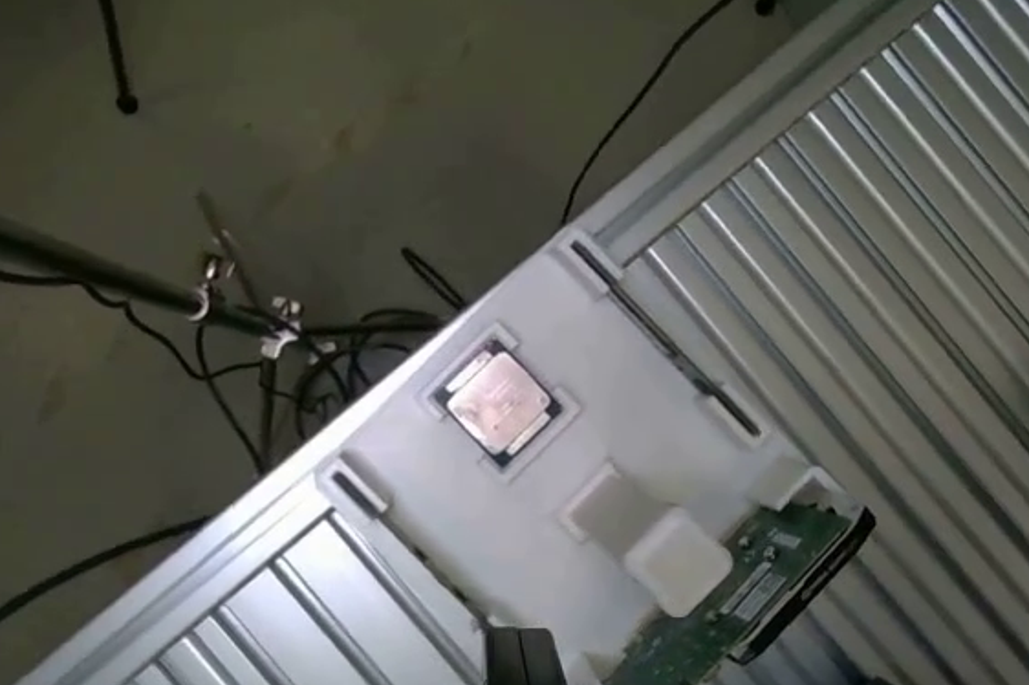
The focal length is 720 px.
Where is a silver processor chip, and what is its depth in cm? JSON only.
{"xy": [500, 400], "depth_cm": 36.7}
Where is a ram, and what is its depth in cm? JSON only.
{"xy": [744, 596], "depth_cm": 32.5}
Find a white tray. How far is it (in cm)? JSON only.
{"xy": [595, 392], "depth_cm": 38.2}
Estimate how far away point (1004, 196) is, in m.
0.403
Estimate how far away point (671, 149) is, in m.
0.397
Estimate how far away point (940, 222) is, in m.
0.402
